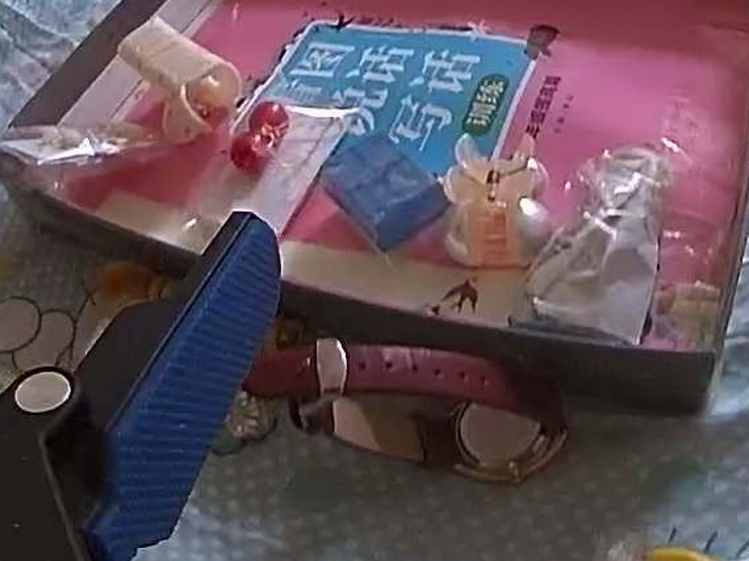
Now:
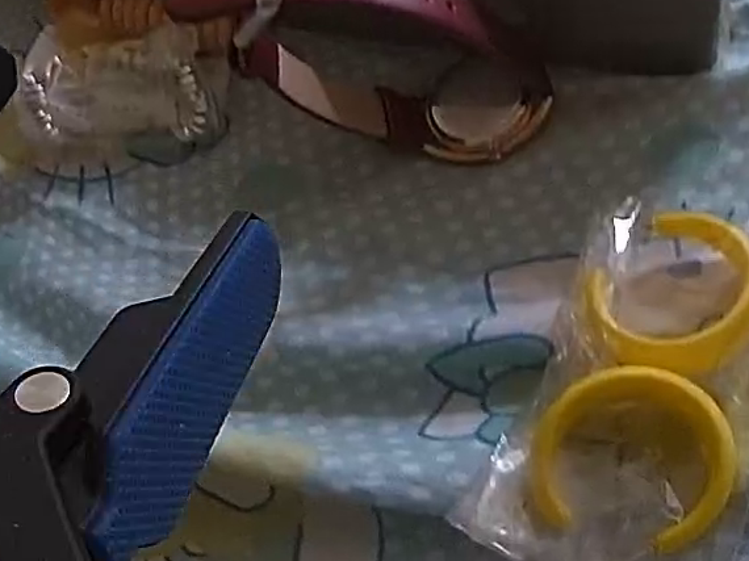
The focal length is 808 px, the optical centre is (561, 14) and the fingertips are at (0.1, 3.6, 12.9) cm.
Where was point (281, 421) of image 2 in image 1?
out of view
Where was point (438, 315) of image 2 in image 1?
out of view
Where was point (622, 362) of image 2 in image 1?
out of view
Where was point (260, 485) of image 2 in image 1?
out of view
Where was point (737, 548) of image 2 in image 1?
out of view
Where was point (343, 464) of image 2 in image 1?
out of view
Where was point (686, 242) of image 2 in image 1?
out of view
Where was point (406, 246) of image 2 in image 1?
[441, 553]
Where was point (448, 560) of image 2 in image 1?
out of view
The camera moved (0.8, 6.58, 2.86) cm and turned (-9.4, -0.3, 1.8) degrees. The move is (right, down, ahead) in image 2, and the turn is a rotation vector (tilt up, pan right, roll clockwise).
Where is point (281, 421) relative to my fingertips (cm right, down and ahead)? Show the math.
In image 1: out of view, so can't triangulate
Estimated depth ≈ 15.3 cm
Right of the camera ≈ -6.1 cm
Down from the camera ≈ 8.9 cm
From the fingertips = (right, down, depth) − fingertips = (-6.1, 8.9, 15.3) − (0.1, 3.6, 12.9) = (-6.2, 5.3, 2.4) cm
Between the fingers? no
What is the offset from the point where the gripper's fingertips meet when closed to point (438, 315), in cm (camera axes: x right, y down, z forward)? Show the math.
In image 1: out of view, so can't triangulate
Estimated depth ≈ 16.7 cm
Right of the camera ≈ -2.7 cm
Down from the camera ≈ 6.6 cm
From the fingertips = (right, down, depth) − fingertips = (-2.7, 6.6, 16.7) − (0.1, 3.6, 12.9) = (-2.8, 3.0, 3.8) cm
Between the fingers? no
